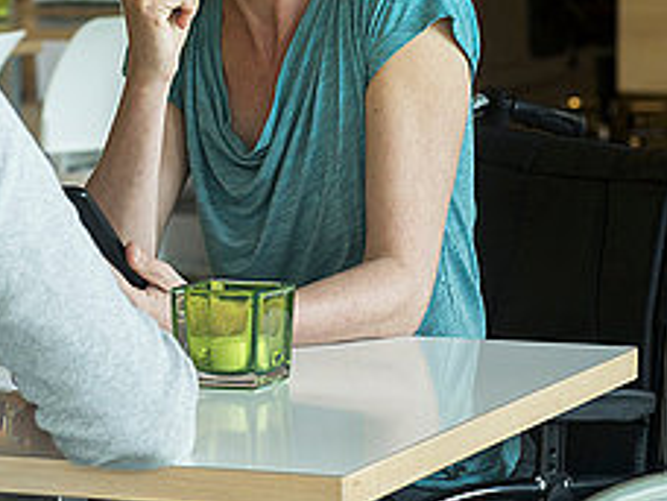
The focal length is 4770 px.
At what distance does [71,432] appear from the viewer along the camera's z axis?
343 cm

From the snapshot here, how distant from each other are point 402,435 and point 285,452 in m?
0.17

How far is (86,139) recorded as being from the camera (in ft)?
35.8

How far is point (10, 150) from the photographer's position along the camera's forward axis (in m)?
3.28

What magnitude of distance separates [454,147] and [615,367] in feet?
1.39

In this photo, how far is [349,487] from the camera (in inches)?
133

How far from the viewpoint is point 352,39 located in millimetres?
4721

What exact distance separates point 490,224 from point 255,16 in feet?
1.77

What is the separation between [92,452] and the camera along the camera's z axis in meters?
3.45

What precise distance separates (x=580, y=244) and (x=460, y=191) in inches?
12.4

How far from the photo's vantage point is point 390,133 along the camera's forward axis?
15.1 ft

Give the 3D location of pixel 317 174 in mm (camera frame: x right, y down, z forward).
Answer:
(-16, -76, 4783)

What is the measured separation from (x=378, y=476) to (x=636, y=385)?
1.57 meters

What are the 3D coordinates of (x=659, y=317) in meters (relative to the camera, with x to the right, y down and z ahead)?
(0.34, 0.07, 4.94)

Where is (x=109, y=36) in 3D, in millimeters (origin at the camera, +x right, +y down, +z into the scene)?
(-511, -488, 10872)

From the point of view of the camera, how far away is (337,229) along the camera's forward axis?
477 cm

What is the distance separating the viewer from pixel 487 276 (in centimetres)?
536

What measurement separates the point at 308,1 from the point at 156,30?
26cm

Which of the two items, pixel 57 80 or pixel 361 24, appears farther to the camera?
pixel 57 80
